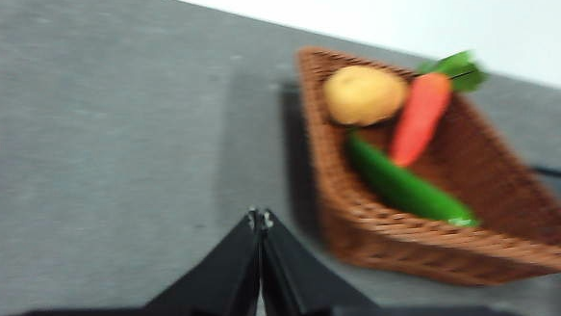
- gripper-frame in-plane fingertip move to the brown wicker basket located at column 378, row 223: right: 6.8 cm and down: 6.4 cm
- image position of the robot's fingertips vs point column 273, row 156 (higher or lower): lower
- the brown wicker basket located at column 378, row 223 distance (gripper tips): 13.9 cm
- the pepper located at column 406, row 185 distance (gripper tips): 24.0 cm
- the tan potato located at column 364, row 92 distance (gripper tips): 31.9 cm
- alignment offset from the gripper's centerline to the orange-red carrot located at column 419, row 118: right: 15.6 cm and down: 6.3 cm
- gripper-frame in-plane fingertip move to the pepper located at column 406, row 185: right: 11.5 cm and down: 8.5 cm
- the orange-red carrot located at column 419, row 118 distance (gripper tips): 33.8 cm
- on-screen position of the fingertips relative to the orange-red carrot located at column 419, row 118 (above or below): below
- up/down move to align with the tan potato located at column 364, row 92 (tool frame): down: 3.9 cm
